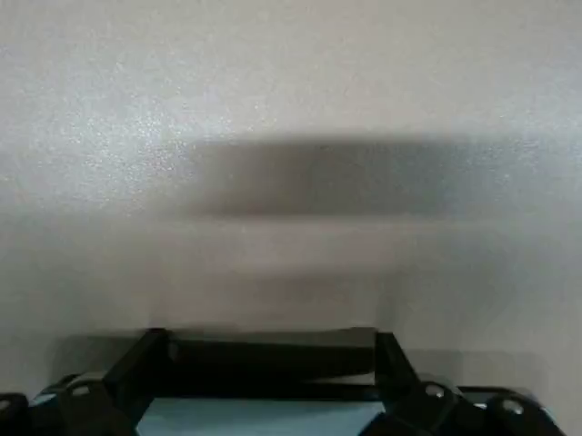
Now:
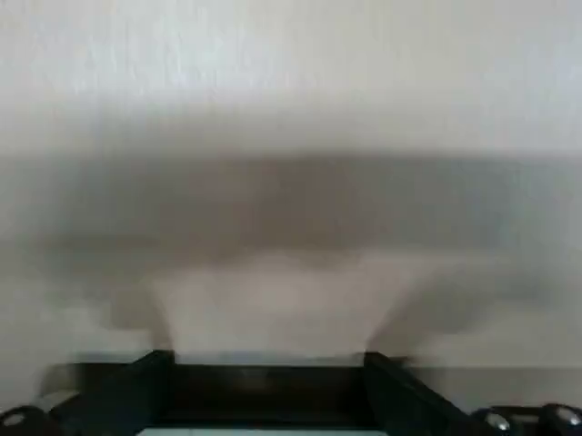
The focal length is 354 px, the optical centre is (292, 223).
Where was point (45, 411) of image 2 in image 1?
on the gripper
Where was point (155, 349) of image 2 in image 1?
on the gripper
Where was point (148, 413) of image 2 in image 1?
on the gripper
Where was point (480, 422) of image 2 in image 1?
on the gripper
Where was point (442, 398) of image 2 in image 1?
on the gripper
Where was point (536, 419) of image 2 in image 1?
on the gripper
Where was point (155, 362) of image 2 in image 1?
on the gripper
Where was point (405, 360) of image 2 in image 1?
on the gripper
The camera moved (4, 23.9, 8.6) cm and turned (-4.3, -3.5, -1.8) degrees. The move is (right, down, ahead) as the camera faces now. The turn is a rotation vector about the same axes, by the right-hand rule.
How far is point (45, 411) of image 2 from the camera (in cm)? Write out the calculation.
In image 1: it moves with the camera, so can't triangulate
Depth by eye ≈ 9.7 cm
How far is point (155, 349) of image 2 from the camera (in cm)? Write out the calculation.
In image 1: it moves with the camera, so can't triangulate
Depth by eye ≈ 12.9 cm
